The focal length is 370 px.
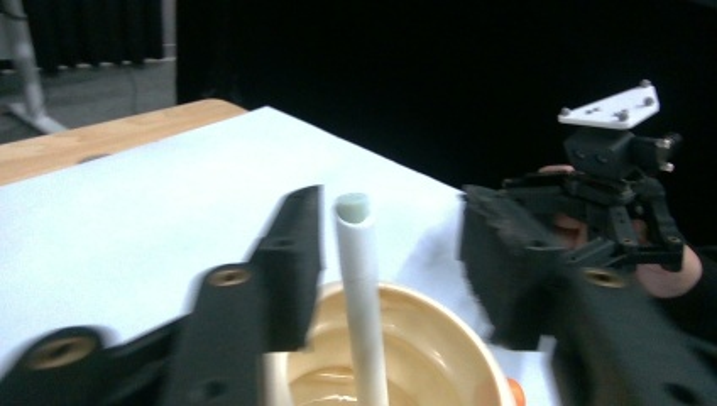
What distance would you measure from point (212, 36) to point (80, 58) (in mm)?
1088

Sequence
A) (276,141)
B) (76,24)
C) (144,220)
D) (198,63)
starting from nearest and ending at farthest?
(144,220) < (276,141) < (198,63) < (76,24)

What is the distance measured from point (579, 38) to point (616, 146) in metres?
0.739

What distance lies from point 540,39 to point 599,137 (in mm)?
727

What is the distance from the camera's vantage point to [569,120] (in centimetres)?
27.8

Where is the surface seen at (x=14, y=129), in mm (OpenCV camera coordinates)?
(-1318, -283, 1396)

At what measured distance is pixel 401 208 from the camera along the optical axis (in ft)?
1.358

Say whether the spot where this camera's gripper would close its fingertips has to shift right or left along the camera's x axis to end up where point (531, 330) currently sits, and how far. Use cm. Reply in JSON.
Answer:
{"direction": "right", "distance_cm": 2.8}

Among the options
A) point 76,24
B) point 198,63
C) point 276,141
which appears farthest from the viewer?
point 76,24

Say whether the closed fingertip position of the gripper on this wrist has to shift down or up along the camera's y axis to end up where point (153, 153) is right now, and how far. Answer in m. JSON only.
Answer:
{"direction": "up", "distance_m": 0.060}

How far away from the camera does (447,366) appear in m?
0.161

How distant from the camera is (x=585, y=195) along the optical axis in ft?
0.898

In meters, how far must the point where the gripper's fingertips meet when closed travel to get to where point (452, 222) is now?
0.321

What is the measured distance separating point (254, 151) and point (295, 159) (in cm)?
4.9

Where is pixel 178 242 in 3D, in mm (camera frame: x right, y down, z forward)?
(-142, 31, 289)

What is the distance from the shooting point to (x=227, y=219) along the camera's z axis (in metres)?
0.326

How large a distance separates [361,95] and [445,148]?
0.303 meters

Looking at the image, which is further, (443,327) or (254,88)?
(254,88)

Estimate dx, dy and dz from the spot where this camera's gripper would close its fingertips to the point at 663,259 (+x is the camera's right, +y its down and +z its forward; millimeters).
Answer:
(176, 27, 108)

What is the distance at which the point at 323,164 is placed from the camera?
1.482 ft

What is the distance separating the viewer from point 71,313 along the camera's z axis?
219 mm

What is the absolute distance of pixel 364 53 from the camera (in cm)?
107.1

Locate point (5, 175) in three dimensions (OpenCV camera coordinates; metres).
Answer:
(-0.319, -0.026, 0.330)

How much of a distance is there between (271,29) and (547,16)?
831mm

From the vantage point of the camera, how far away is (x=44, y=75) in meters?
1.822

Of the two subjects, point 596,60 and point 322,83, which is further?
point 322,83

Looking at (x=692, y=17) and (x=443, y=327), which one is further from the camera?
(x=692, y=17)
